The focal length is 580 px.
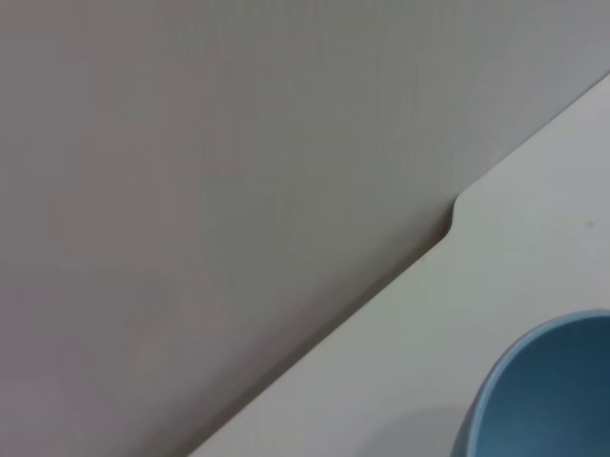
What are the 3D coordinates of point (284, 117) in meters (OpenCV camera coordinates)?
(-0.008, -0.063, 0.319)

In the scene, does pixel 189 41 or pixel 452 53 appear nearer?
pixel 189 41

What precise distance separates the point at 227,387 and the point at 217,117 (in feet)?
0.661

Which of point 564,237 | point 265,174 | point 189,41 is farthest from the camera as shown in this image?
point 564,237

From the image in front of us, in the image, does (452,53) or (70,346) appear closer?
(70,346)

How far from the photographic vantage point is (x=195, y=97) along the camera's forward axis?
0.272 metres

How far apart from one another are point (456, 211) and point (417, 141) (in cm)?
10.0

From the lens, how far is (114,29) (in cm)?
23.0

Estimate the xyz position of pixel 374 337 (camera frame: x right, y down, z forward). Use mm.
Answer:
(54, 76, 412)

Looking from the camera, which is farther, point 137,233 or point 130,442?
point 130,442

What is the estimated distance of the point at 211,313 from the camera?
13.97 inches

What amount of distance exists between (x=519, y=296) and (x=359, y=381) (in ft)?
0.449

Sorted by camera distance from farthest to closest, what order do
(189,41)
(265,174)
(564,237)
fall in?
(564,237) > (265,174) > (189,41)

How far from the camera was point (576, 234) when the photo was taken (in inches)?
18.36

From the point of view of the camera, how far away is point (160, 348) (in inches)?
13.31

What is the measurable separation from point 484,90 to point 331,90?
0.603 feet

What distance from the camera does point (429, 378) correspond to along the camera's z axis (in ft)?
1.259

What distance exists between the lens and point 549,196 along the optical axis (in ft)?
1.655

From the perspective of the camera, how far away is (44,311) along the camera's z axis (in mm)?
271

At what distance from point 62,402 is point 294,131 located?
191 mm

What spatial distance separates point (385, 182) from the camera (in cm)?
42.4

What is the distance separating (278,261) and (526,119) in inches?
12.07

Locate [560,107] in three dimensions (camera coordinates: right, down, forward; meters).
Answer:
(0.264, -0.125, 0.590)
